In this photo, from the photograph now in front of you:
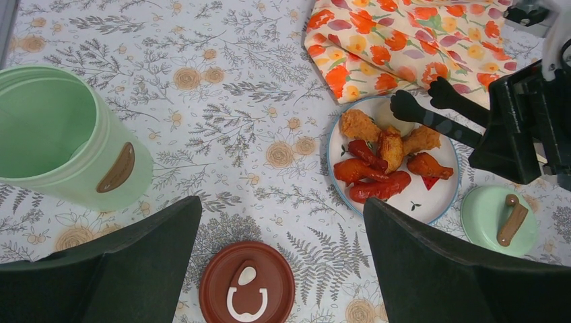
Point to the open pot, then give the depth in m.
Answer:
(60, 185), 0.242 m

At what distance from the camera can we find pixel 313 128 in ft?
1.443

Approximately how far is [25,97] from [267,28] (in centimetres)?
34.5

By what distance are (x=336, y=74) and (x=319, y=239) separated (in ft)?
0.834

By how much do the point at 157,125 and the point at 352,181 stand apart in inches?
11.15

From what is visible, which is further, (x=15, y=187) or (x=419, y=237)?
(x=15, y=187)

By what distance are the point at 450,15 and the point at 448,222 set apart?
0.371m

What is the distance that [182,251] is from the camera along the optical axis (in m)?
0.124

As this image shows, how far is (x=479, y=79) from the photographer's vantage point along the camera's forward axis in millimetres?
463

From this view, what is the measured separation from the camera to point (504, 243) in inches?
15.76

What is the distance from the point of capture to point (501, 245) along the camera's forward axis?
40.0 centimetres

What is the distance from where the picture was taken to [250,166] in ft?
1.337

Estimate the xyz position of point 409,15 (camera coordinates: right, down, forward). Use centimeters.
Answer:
(19.5, -23.8, 45.9)

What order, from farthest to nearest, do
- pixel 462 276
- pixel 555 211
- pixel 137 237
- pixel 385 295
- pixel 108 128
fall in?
pixel 555 211
pixel 108 128
pixel 385 295
pixel 137 237
pixel 462 276

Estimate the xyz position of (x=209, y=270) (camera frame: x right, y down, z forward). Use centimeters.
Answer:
(-9.2, 12.5, 34.3)

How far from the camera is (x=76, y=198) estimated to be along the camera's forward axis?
285 mm

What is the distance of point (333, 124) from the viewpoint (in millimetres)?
422

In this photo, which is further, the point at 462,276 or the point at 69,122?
the point at 69,122
